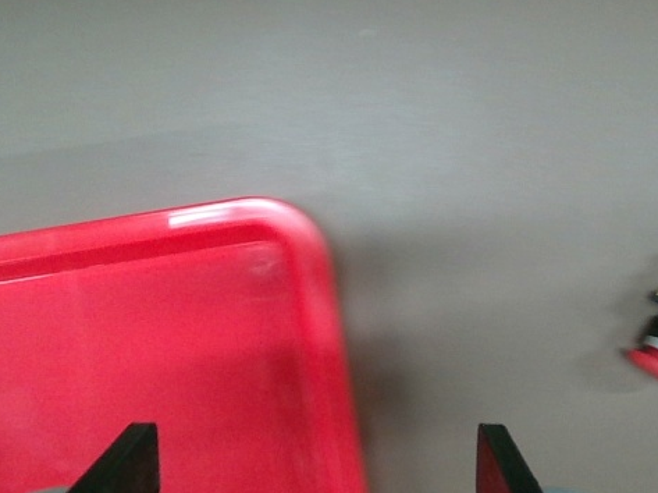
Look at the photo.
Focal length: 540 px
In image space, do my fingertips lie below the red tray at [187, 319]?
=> Yes.
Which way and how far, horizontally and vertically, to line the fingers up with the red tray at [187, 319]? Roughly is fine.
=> Slide 8 cm to the left and 0 cm up.
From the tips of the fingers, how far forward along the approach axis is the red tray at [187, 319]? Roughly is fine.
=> Something like 13 cm.
